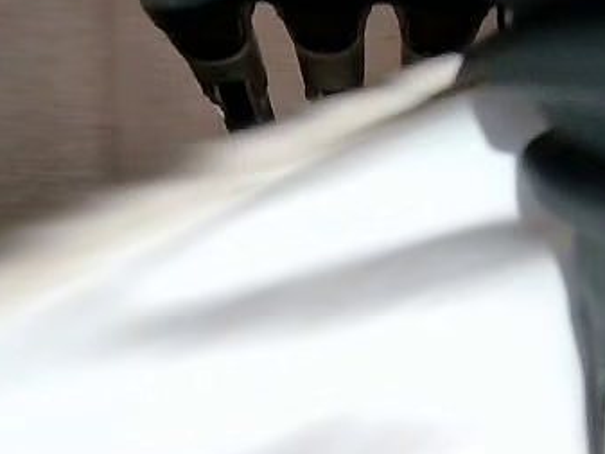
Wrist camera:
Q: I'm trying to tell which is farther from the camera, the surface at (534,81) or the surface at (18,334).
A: the surface at (18,334)
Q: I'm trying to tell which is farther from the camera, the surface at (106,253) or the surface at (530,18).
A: the surface at (106,253)
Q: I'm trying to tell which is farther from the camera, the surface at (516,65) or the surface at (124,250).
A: the surface at (124,250)
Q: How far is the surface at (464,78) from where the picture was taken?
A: 99mm
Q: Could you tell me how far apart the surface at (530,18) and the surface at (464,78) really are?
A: 17mm
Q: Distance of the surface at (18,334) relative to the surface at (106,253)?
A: 24mm
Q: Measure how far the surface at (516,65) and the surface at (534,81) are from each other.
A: 4mm
